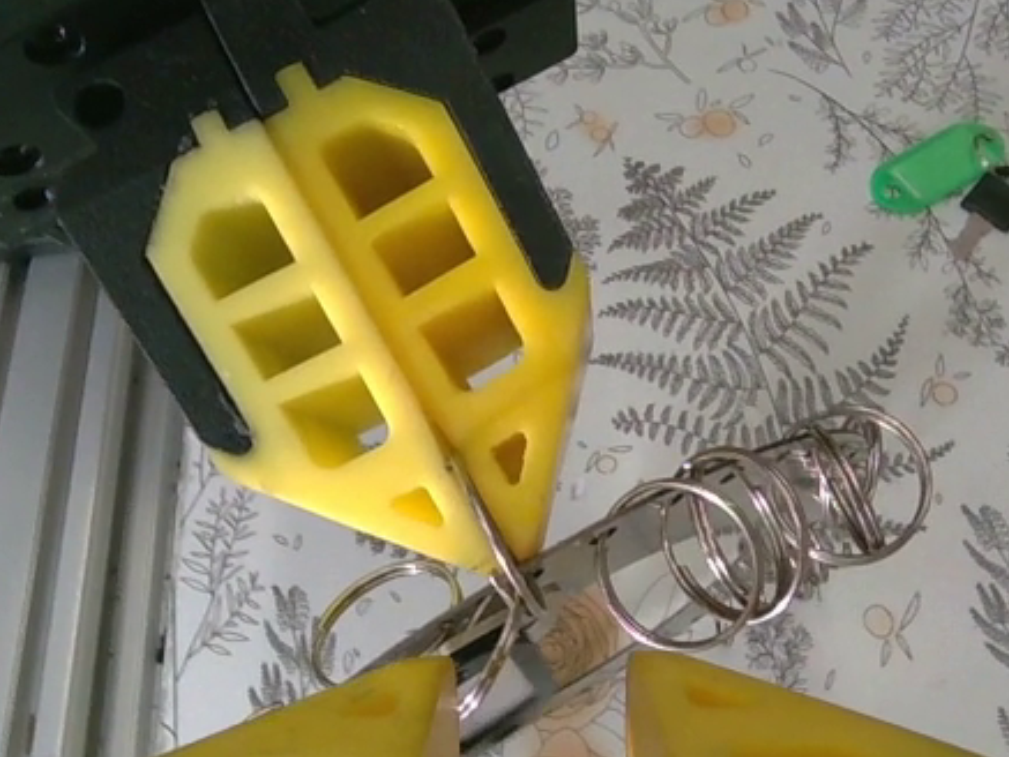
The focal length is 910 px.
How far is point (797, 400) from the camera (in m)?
0.277
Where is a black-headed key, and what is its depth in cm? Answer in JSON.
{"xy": [1003, 192], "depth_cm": 29.7}
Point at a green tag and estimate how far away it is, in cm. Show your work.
Position in the image: (943, 165)
Opposite edges: (873, 201), (1001, 137)
Span in pixels = √((1001 − 873)² + (201 − 137)²) = 143 px
Physical span ≈ 4.9 cm
Depth = focal length × physical span ÷ span in pixels = 910 × 4.9 ÷ 143 = 31.2 cm
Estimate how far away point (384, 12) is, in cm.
10.5
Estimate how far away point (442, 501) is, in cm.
11.1
